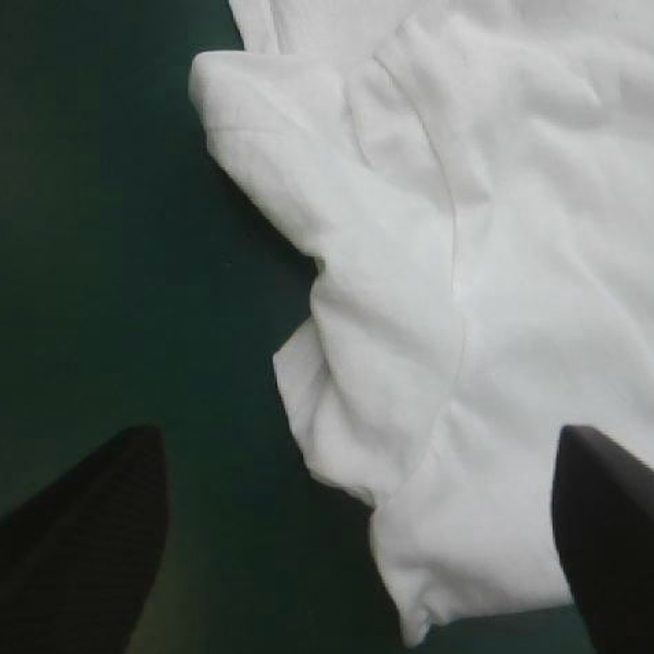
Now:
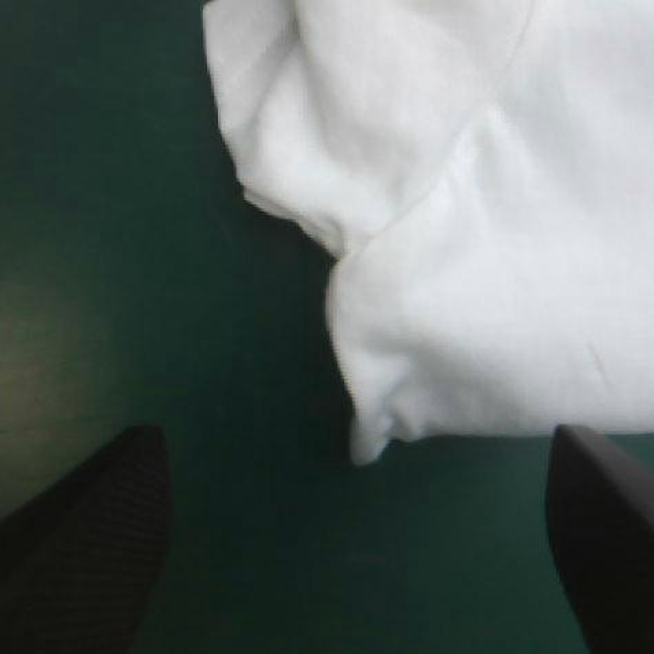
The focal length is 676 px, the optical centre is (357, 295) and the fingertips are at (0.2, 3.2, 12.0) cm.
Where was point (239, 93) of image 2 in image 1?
[299, 408]
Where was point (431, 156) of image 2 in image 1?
[418, 438]
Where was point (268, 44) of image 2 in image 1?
[313, 374]
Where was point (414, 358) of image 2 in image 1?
[431, 570]
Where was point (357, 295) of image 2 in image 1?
[387, 534]
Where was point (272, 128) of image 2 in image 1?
[321, 431]
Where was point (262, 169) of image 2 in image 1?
[319, 457]
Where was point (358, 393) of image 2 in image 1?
[399, 599]
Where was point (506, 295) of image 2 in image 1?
[484, 518]
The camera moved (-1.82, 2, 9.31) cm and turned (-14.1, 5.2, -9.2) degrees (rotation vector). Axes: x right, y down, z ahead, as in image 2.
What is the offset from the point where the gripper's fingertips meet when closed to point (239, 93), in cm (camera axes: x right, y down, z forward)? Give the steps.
In image 1: (299, 408)
Lens distortion: small
With the camera's turn undone = (299, 408) rotated by (14.1, -5.2, 9.2) degrees = (233, 226)
Shift in y = 226 - 93 = 133 px
Pixels from centre = 226 - 295 = -69 px
Depth = (focal length · move down - pixels from centre · move ahead) / shift = (676 · 2 - (-69) · 9.31) / 133 = (1352 - (-642.39)) / 133 = 1994.39 / 133 = 15.0 cm
Right of the camera = (x - centre x) · depth / focal length = (239 - 357) · 15.0 / 676 = -2.6 cm
Down from the camera = (y - centre y) · depth / focal length = (93 - 295) · 15.0 / 676 = -4.5 cm
Offset = (right, down, depth) - fingertips = (-2.6, -4.5, 15.0) - (0.2, 3.2, 12.0) = (-2.8, -7.7, 3.0) cm
Between the fingers? no
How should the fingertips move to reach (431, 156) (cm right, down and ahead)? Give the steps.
In image 1: (418, 438)
Lens distortion: small
With the camera's turn undone = (418, 438) rotated by (14.1, -5.2, 9.2) degrees = (346, 273)
Shift in y = 273 - 156 = 117 px
Pixels from centre = 273 - 295 = -22 px
Depth = (focal length · move down - pixels from centre · move ahead) / shift = (676 · 2 - (-22) · 9.31) / 117 = (1352 - (-204.82)) / 117 = 1556.82 / 117 = 13.3 cm
Right of the camera = (x - centre x) · depth / focal length = (431 - 357) · 13.3 / 676 = 1.5 cm
Down from the camera = (y - centre y) · depth / focal length = (156 - 295) · 13.3 / 676 = -2.7 cm
Offset = (right, down, depth) - fingertips = (1.5, -2.7, 13.3) - (0.2, 3.2, 12.0) = (1.3, -5.9, 1.3) cm
Between the fingers? no
